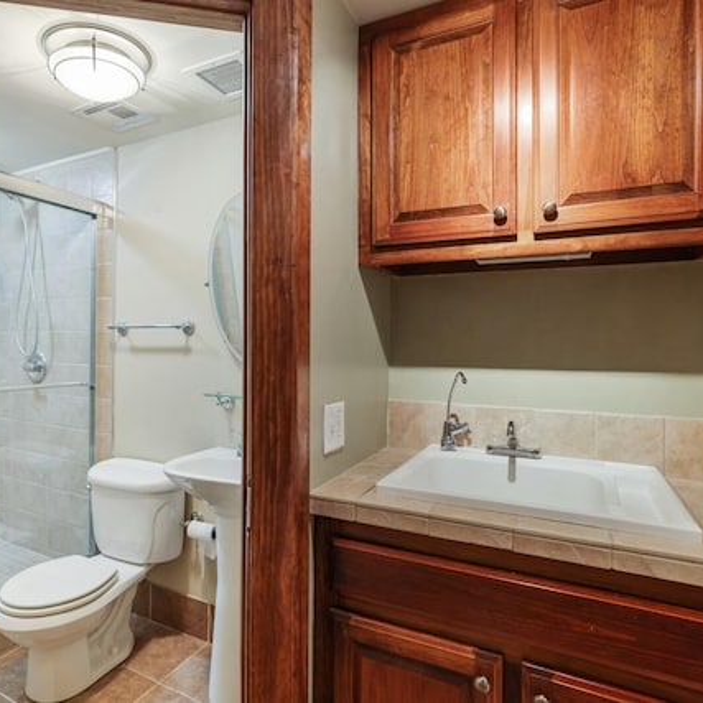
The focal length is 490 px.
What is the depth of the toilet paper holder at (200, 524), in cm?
217.2
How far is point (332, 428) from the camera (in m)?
1.328
